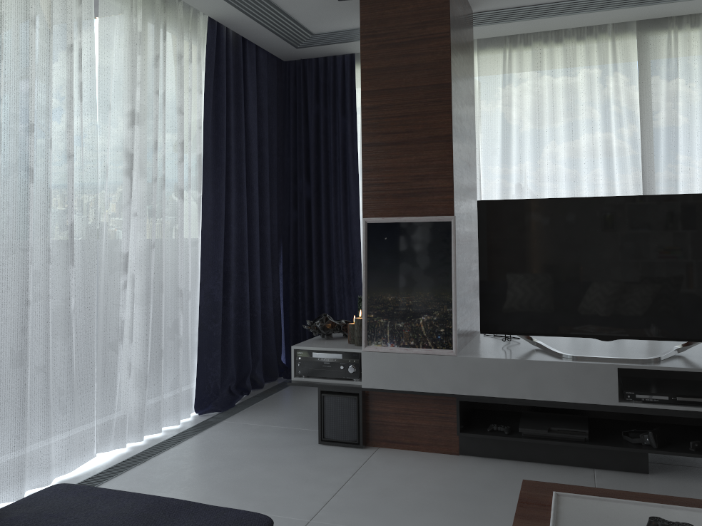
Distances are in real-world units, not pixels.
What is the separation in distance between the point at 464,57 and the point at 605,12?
117 centimetres

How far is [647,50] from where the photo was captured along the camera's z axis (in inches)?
165

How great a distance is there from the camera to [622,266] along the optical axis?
10.2 feet

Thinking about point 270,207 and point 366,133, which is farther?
point 270,207

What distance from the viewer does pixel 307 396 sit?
14.8 ft

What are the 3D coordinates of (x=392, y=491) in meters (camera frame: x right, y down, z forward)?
(0.18, 0.98, 2.83)

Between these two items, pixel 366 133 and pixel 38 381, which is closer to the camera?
pixel 38 381

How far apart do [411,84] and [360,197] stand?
5.63 feet

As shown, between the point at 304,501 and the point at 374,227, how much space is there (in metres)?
1.37

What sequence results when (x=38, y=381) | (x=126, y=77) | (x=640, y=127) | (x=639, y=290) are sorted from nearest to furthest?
(x=38, y=381) < (x=639, y=290) < (x=126, y=77) < (x=640, y=127)

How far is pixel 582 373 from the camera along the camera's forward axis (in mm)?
2991

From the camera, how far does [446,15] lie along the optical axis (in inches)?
125

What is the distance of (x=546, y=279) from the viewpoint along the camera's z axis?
127 inches

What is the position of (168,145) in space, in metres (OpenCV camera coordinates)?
(-1.09, -0.71, 3.74)

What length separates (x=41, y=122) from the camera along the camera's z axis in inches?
112

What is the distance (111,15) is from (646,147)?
3464 millimetres

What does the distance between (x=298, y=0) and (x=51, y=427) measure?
2.67 meters

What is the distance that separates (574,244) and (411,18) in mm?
1449

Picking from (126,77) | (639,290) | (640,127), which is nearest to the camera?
(639,290)

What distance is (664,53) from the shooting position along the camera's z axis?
4.18 meters

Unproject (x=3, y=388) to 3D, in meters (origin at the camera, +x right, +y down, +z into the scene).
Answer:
(-1.47, 0.52, 2.73)

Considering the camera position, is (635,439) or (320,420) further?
(320,420)

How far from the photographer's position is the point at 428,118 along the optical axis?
3.24 meters
